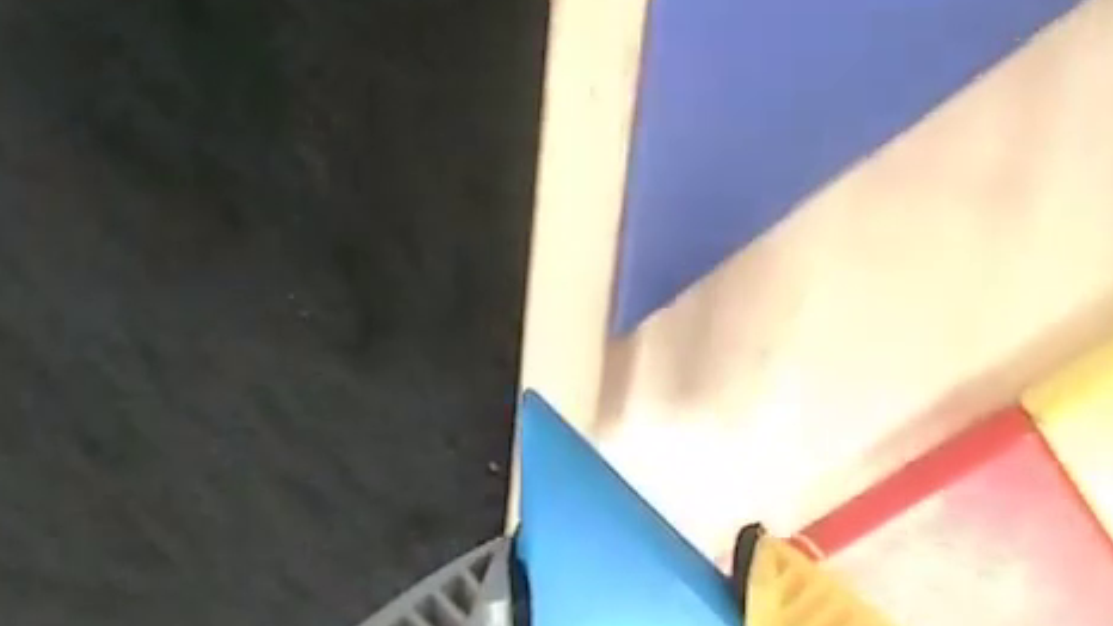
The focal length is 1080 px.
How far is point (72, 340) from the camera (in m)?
0.140
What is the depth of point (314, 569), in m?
0.153
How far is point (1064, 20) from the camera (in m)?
0.116
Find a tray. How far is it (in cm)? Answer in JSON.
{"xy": [555, 209], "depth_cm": 12.4}
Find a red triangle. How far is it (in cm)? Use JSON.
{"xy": [1021, 615], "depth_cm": 14.5}
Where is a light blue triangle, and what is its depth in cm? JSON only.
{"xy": [603, 603], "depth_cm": 11.6}
